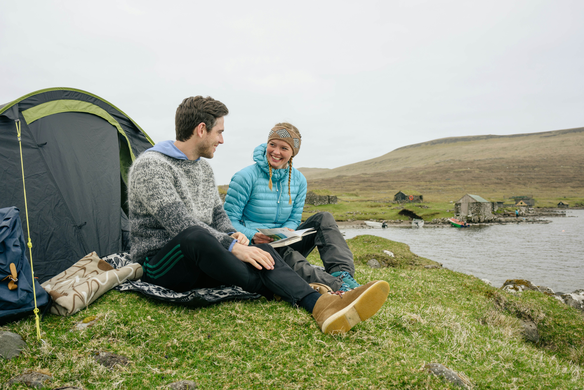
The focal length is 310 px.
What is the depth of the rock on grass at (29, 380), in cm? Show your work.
Endpoints: (7, 383), (50, 376)
Actual span ~ 31.7 cm
Apparent span = sqrt((50 - 7)**2 + (383 - 376)**2) = 44 px
Depth = focal length * actual span / apparent span = 310 * 31.7 / 44 = 223.3 cm
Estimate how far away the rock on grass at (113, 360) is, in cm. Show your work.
Endpoints: (95, 356), (126, 364)
Actual span ~ 26.7 cm
Apparent span = sqrt((126 - 95)**2 + (364 - 356)**2) = 32 px
Depth = focal length * actual span / apparent span = 310 * 26.7 / 32 = 258.7 cm
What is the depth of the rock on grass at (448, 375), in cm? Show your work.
Endpoints: (425, 365), (467, 387)
Actual span ~ 34.9 cm
Apparent span = sqrt((467 - 425)**2 + (387 - 365)**2) = 47 px
Depth = focal length * actual span / apparent span = 310 * 34.9 / 47 = 230.2 cm
